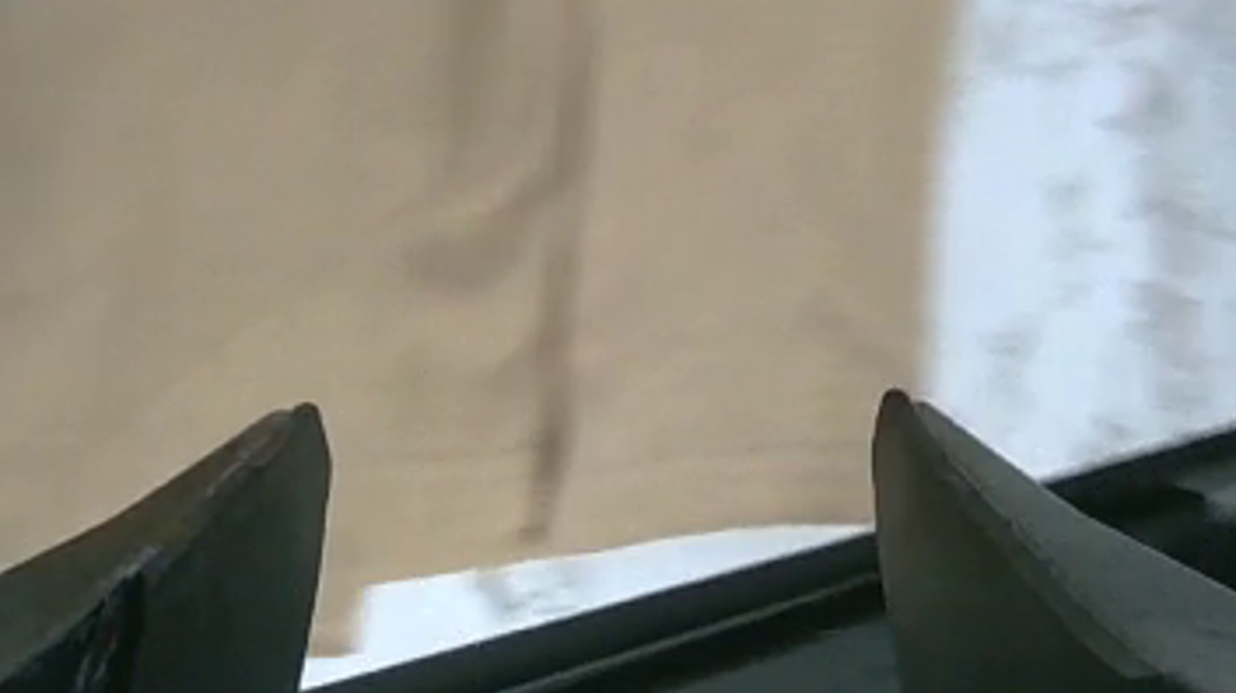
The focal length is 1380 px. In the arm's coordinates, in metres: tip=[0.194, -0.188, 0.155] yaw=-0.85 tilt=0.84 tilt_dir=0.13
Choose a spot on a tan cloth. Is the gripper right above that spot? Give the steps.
Tan cloth: at (460, 12)
Going straight down, the gripper lands at: (222, 239)
Gap right in the picture ≈ 0.050 m
Gap up in the picture ≈ 0.042 m
Picture right, in the arm's axes = (cos(yaw), sin(yaw)) = (cos(-0.85), sin(-0.85)) = (0.660, -0.751)
Picture up, in the arm's axes = (-sin(yaw), cos(yaw)) = (0.751, 0.660)
Move = gap right · picture right + gap up · picture up = 0.050 · (0.660, -0.751) + 0.042 · (0.751, 0.660) = (0.065, -0.010) m
New position = tip + move = (0.194, -0.188) + (0.065, -0.010) = (0.259, -0.198) m
Distance to move = √(0.065² + (-0.010)²) = 0.066 m
Lined up (within 0.02 m)? 0.066 ≥ 0.02, so no
